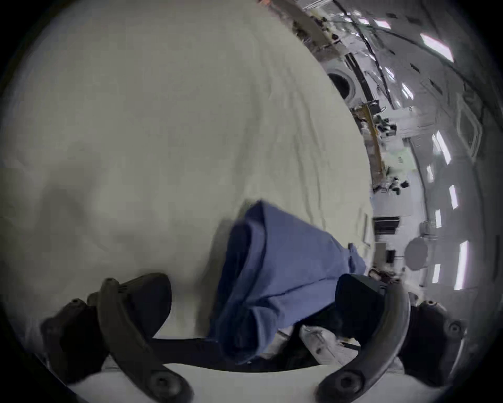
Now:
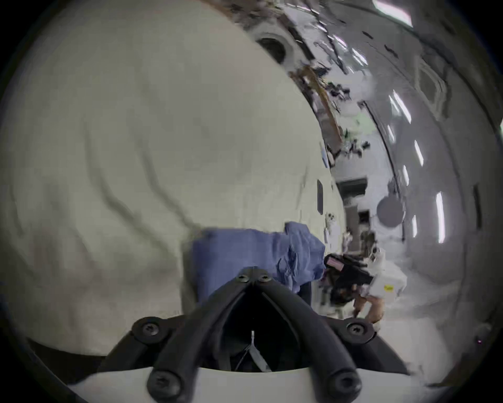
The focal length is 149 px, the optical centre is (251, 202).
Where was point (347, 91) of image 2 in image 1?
[394, 127]
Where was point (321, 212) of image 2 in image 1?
[363, 241]
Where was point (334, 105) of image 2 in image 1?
[380, 140]
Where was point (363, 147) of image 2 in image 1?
[402, 185]
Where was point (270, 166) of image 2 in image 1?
[349, 201]
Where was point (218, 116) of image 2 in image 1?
[335, 163]
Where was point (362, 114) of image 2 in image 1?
[405, 151]
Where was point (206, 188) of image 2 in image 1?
[332, 212]
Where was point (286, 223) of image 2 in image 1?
[349, 243]
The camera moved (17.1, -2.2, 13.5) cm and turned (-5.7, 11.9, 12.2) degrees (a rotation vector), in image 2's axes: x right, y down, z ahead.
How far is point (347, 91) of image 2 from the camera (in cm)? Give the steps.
Match in image 1: (394, 127)
Lens distortion: too large to triangulate
Estimated depth ≈ 291.3 cm
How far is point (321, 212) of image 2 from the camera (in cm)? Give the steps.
Match in image 1: (363, 241)
Lens distortion: too large to triangulate
Estimated depth ≈ 66.2 cm
